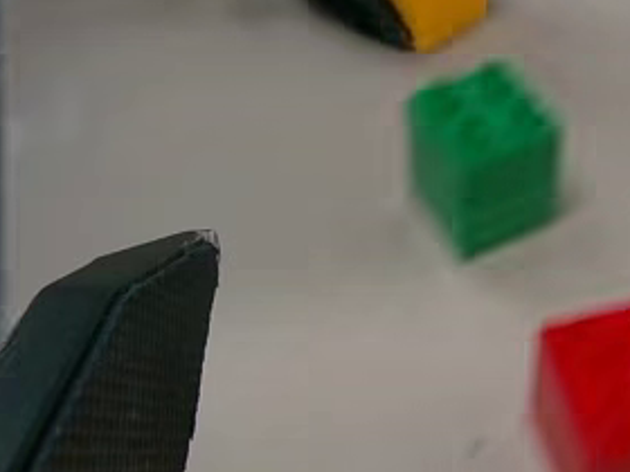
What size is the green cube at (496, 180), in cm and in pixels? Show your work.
Actual span ≈ 4.6 cm
Opposite edges: (455, 77), (519, 238)
Apparent span = √((519 - 455)² + (238 - 77)²) = 173 px
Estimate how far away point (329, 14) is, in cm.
31.8
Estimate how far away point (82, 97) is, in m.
0.289
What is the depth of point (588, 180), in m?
0.257
